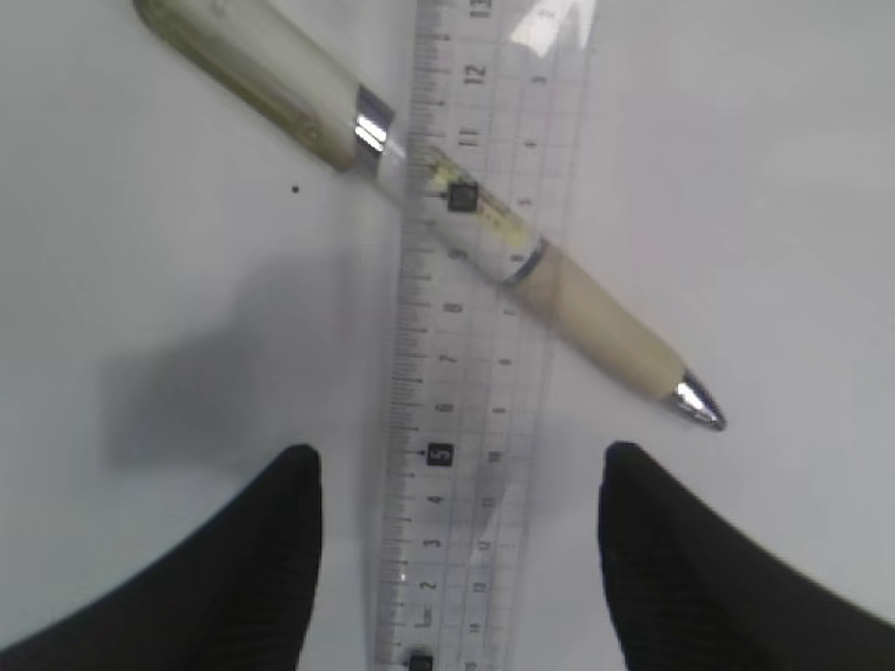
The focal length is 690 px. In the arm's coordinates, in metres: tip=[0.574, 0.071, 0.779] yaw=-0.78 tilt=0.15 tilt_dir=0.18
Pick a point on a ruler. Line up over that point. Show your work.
Ruler: pixel (498, 63)
Where the gripper would land: (452, 448)
Offset right in the image ≈ 0.008 m
Offset up in the image ≈ 0.073 m
Image right, in the arm's axes = (cos(yaw), sin(yaw)) = (cos(-0.78), sin(-0.78)) = (0.711, -0.703)
Image up, in the arm's axes = (-sin(yaw), cos(yaw)) = (0.703, 0.711)
Move = offset right × image right + offset up × image up = 0.008 × (0.711, -0.703) + 0.073 × (0.703, 0.711) = (0.057, 0.046) m
Goal = tip + move = (0.574, 0.071) + (0.057, 0.046) = (0.631, 0.117) m
Length of the move = √(0.057² + 0.046²) = 0.073 m
Already lined up (within 0.02 m)? 0.073 ≥ 0.02, so no
